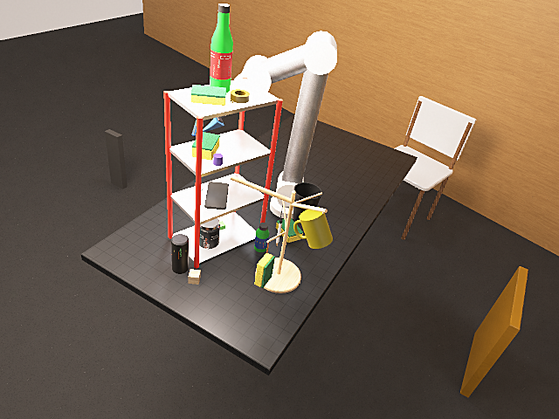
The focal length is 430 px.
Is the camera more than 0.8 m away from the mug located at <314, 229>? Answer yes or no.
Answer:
Yes.
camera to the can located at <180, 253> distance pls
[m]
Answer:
1.34 m.
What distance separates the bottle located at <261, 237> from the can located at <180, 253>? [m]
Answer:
0.29 m.
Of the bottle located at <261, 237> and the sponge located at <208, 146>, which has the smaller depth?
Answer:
The sponge.
